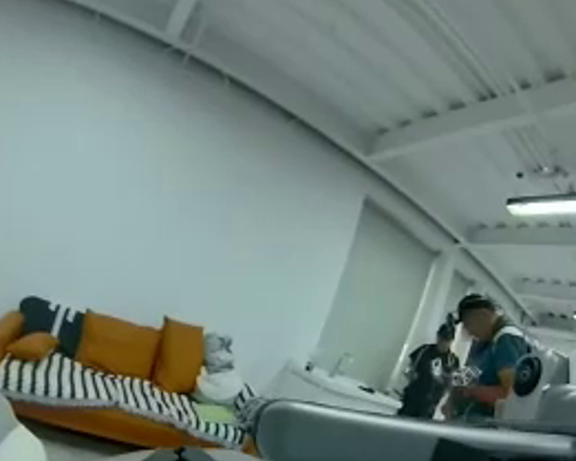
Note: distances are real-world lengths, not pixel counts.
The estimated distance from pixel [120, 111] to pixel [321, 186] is 1.76 m.
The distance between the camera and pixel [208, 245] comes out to 2.41 m.
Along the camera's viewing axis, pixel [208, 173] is 2.45 m out.
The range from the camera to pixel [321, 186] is 3.04 m.
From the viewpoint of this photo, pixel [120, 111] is 2.12 m away.
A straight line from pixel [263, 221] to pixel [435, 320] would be 2.54 m long.
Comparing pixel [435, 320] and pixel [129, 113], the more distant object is pixel [435, 320].
